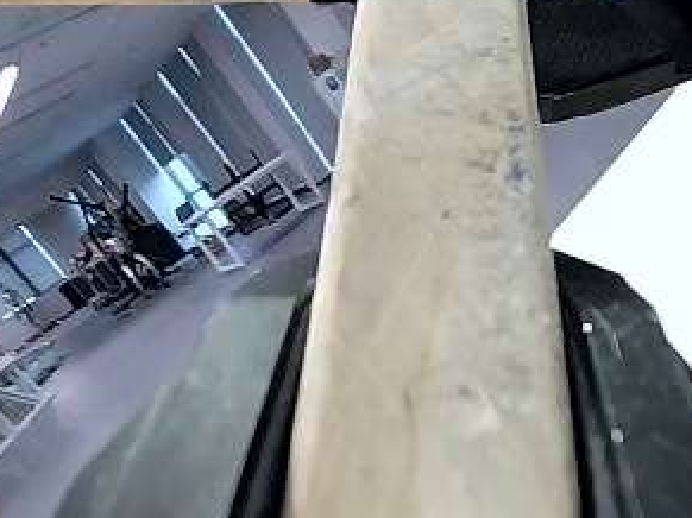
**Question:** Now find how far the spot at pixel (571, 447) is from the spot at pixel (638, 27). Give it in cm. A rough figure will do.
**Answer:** 12 centimetres

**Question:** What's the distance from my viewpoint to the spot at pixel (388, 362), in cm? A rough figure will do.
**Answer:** 6 centimetres

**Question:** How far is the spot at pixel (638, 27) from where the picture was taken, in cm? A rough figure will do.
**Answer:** 15 centimetres

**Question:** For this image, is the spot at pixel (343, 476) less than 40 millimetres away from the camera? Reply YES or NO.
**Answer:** NO

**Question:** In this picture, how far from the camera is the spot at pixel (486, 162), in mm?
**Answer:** 72 millimetres

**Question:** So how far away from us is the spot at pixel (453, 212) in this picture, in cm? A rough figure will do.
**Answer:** 7 centimetres

